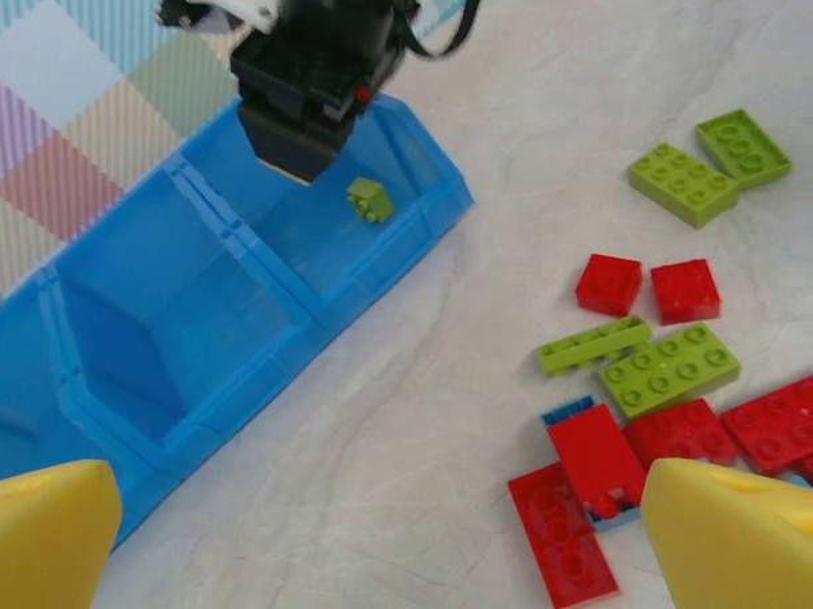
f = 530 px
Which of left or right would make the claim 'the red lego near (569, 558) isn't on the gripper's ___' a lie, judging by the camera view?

right

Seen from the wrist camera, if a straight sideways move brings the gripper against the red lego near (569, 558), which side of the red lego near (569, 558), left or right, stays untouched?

right

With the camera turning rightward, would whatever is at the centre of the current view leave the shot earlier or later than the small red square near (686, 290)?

earlier

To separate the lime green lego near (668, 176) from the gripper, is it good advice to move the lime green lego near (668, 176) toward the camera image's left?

no

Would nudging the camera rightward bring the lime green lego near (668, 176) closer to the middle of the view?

yes

